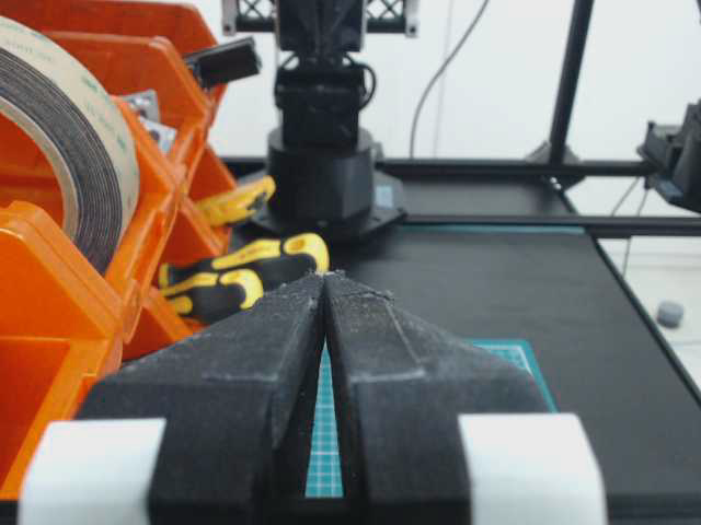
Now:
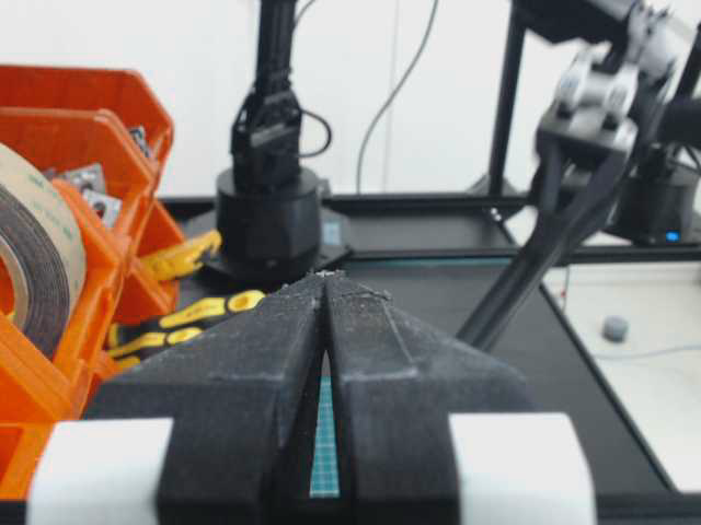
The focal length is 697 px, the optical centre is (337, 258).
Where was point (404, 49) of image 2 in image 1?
[460, 16]
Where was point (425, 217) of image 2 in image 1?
[481, 182]
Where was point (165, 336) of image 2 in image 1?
[218, 276]
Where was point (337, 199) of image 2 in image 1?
[390, 163]
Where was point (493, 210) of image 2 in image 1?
[553, 179]
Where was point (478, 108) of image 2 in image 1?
[533, 82]
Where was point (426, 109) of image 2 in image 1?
[479, 81]
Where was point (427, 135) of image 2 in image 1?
[479, 107]
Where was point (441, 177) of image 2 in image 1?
[491, 152]
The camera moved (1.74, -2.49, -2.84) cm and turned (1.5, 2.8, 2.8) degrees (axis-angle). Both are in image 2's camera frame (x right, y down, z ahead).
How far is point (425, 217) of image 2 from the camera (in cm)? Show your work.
Same point in image 1: (481, 182)
Lens distortion: small
With the camera's turn undone = (481, 182) rotated by (-1.5, -2.8, -2.8) degrees = (442, 195)
Parallax in y = 195 − 217 = -22 px
Pixels from centre = 195 − 258 = -63 px
Depth = (focal length × move down − pixels from centre × move ahead) / parallax = (697 × (-2.49) − (-63) × (-2.84)) / (-22) = (-1735.53 − 178.92) / (-22) = -1914.45 / (-22) = 87.0 cm
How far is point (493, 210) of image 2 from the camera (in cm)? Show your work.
Same point in image 1: (553, 179)
Lens distortion: small
With the camera's turn undone = (553, 179) rotated by (-1.5, -2.8, -2.8) degrees = (512, 189)
Parallax in y = 189 − 210 = -21 px
Pixels from centre = 189 − 258 = -69 px
Depth = (focal length × move down − pixels from centre × move ahead) / parallax = (697 × (-2.49) − (-69) × (-2.84)) / (-21) = (-1735.53 − 195.96) / (-21) = -1931.49 / (-21) = 92.0 cm
